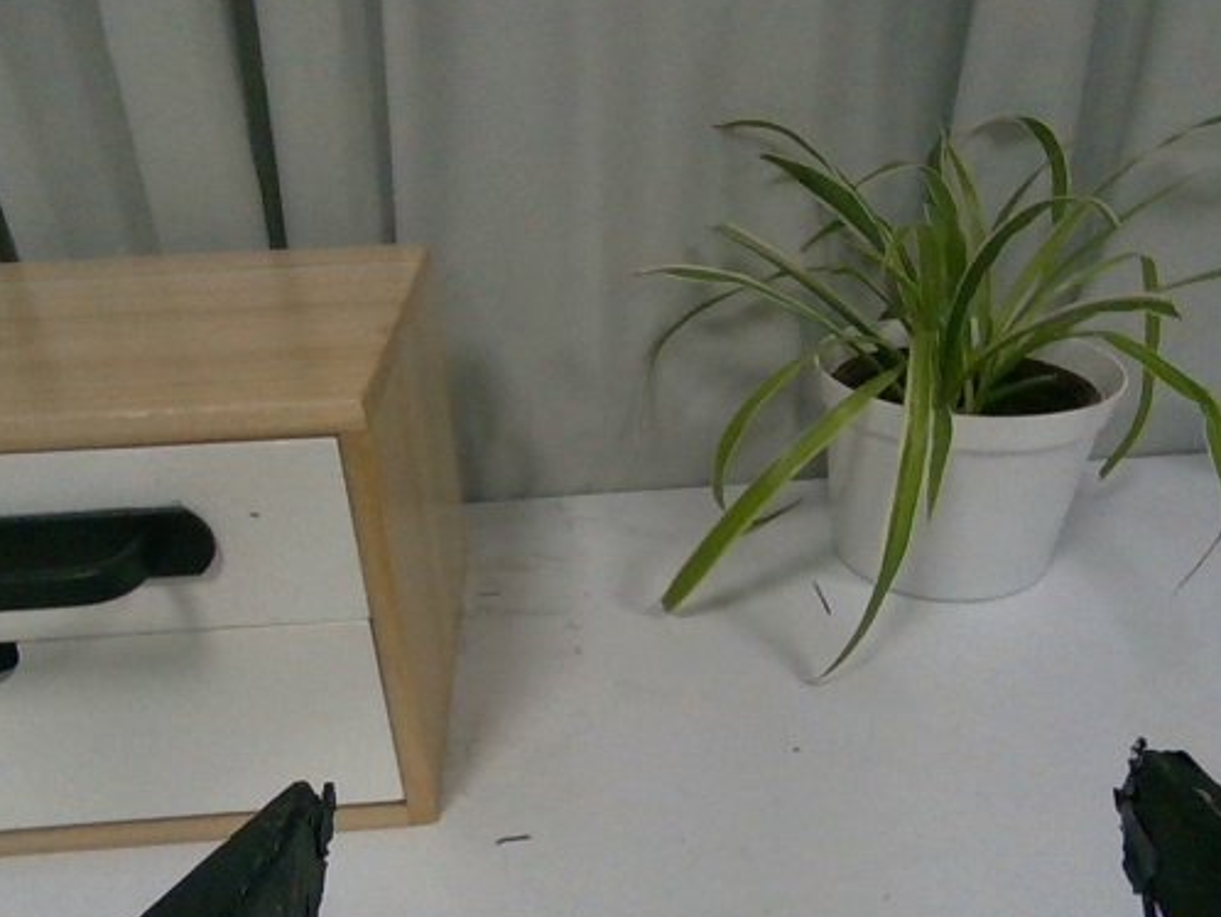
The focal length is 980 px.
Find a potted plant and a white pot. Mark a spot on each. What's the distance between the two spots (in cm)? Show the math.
Potted plant: at (954, 317), depth ≈ 54.7 cm
White pot: at (1013, 469), depth ≈ 54.9 cm
Gap across the image ≈ 9.2 cm
Depth gap = 54.9 − 54.7 = 0.2 cm
Straight-line distance = √(gap across the image² + depth gap²) = √(9.2² + 0.2²) = 9.2 cm
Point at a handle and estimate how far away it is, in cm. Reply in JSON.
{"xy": [77, 557], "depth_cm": 34.9}
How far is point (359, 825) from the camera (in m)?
0.452
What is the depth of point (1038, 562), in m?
0.606
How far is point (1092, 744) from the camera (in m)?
0.496
